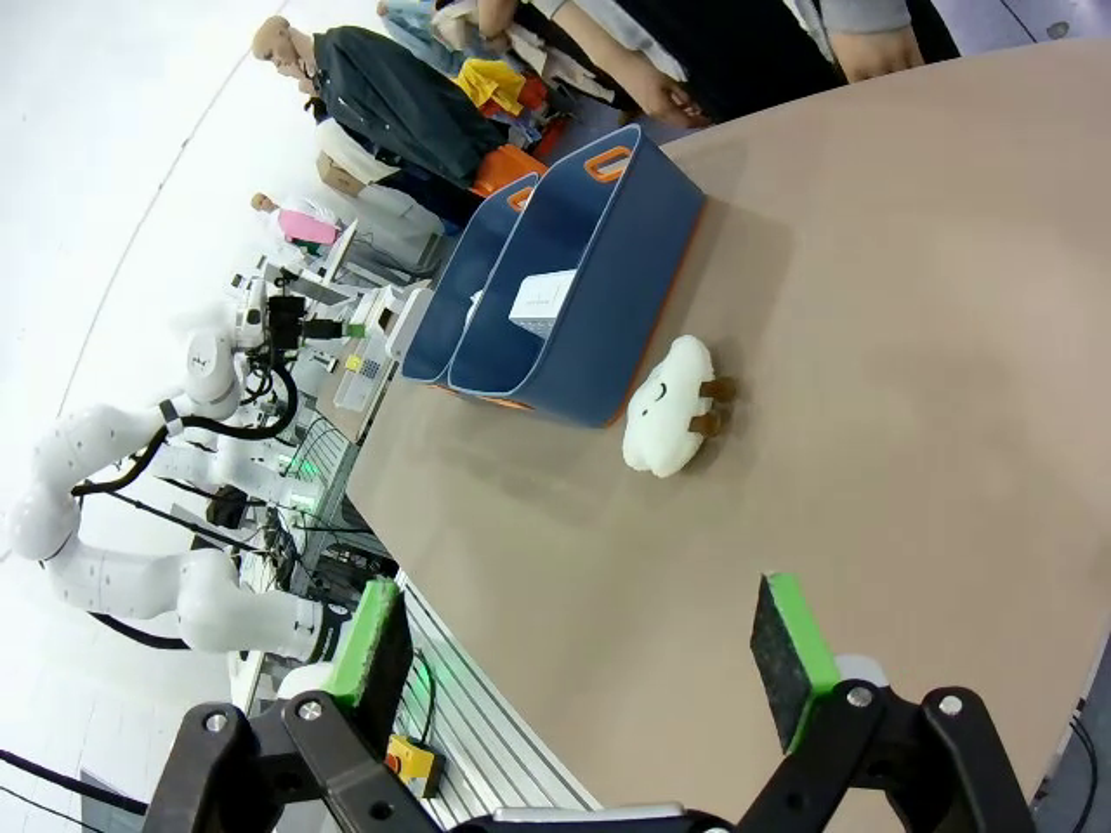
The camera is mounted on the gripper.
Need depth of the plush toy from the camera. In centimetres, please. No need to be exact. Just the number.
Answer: 42
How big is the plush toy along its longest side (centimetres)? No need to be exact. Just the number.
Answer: 9
